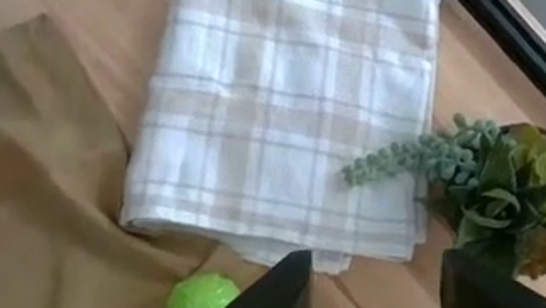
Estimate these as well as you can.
Input: Which side of the photo is the leafy potted plant on, right or left?
A. left
B. right
Output: B
Input: When listing objects in order starting from the image's left edge, does the leafy potted plant come before or after the gripper?
A. after
B. before
Output: A
